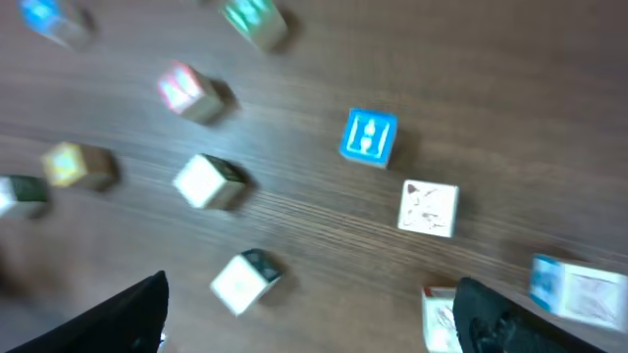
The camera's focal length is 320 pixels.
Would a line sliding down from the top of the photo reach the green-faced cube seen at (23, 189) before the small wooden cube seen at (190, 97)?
no
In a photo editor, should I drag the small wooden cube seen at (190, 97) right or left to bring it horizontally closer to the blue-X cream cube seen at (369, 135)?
right
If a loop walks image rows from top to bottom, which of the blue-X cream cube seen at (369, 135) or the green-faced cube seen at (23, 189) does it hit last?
the green-faced cube
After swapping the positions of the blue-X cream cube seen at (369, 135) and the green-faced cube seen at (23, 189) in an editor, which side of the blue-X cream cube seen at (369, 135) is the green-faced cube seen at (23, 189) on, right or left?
right
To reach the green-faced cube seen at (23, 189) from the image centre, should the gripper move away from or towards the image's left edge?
towards
